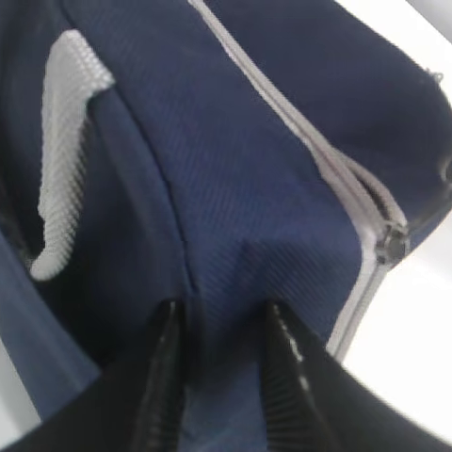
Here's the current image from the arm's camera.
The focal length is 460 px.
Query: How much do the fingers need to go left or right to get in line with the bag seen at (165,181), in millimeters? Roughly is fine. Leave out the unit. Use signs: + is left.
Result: +12
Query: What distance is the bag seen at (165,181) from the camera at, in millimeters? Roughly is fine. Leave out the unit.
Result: 108
